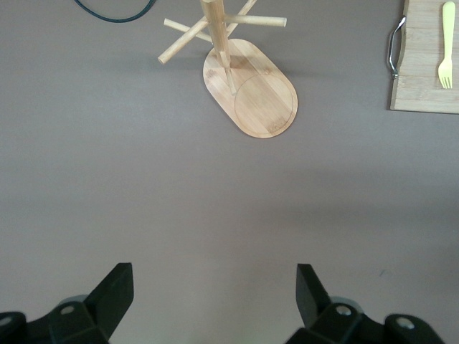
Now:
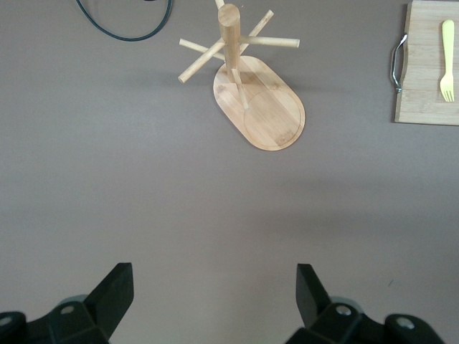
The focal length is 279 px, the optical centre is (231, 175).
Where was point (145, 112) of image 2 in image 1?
[133, 97]
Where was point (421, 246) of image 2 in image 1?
[413, 237]
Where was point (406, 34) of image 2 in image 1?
[404, 16]
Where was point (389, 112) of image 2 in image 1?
[384, 99]
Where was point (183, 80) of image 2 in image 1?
[163, 61]
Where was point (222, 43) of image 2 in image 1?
[205, 22]
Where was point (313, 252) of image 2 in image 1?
[304, 242]
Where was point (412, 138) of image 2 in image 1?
[407, 126]
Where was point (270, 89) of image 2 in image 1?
[262, 74]
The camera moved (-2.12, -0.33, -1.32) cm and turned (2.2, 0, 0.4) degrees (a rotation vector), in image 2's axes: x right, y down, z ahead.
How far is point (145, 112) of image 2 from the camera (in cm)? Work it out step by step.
Same point in image 1: (133, 97)
Lens distortion: small
Corrected for the turn = (133, 97) rotated by (-2.2, 0, -0.4) degrees = (133, 109)
Disparity in x = 133 − 145 = -12 px
Pixels from centre = 133 − 231 = -98 px
Depth = (focal length × move right − pixels from centre × move ahead) ÷ disparity = (279 × (-2.12) − (-98) × (-1.32)) ÷ (-12) = (-591.48 − 129.36) ÷ (-12) = -720.84 ÷ (-12) = 60.1 cm
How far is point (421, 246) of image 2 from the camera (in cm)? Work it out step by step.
Same point in image 1: (413, 237)
Lens distortion: small
Corrected for the turn = (413, 237) rotated by (-2.2, 0, -0.4) degrees = (415, 247)
Disparity in x = 415 − 421 = -6 px, too small to triangulate
Depth by eye ≈ 61.7 cm
